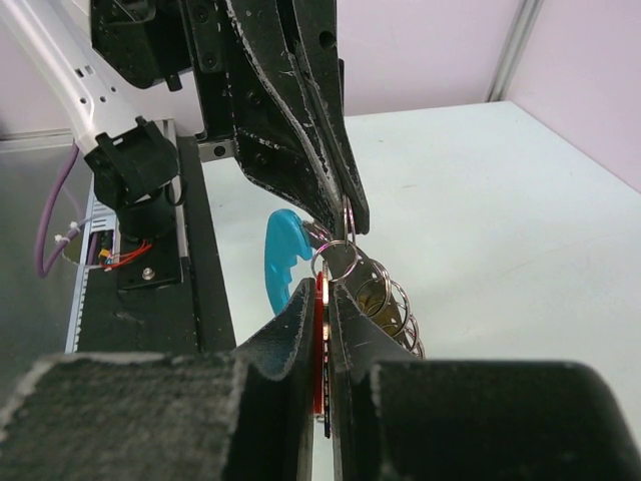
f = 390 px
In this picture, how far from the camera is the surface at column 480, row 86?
35.6 inches.

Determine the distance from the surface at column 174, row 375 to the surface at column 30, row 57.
18.7 inches.

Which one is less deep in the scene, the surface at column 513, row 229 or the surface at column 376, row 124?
The surface at column 513, row 229.

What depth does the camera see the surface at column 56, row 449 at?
1.2 inches.

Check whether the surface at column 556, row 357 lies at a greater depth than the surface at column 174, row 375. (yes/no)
Yes.

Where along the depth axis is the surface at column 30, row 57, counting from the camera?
14.8 inches.

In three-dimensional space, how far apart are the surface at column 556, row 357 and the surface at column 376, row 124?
20.6 inches.

